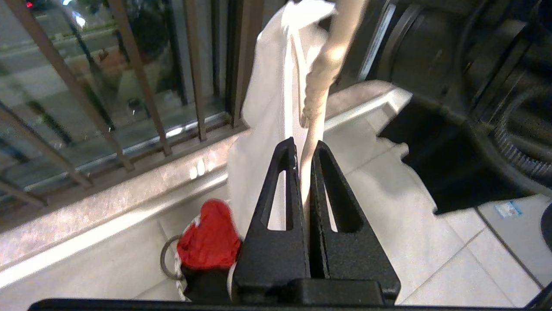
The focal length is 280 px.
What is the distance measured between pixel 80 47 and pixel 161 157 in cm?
47.7

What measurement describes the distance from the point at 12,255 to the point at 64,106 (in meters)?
0.517

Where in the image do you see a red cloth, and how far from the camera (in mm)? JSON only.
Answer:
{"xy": [209, 240], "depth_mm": 837}

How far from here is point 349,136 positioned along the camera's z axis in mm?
1516

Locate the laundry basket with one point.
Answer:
(164, 260)

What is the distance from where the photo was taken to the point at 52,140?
716mm

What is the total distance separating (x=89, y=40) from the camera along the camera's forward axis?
556 millimetres

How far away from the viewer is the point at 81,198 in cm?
89.2

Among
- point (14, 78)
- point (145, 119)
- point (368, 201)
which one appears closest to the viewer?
point (14, 78)

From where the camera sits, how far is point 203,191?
1.231 m

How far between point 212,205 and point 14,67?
559 mm

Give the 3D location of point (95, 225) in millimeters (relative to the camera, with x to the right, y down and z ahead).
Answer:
(-581, 226, 896)

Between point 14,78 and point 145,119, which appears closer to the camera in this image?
point 14,78

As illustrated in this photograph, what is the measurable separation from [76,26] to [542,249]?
1903 mm

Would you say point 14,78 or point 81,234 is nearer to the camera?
point 14,78

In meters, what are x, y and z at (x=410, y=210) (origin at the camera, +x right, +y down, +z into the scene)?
(0.681, 0.278, 1.416)

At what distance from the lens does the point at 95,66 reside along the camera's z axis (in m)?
0.609

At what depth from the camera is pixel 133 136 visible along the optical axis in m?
0.880

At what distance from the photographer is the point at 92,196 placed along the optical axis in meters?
0.912
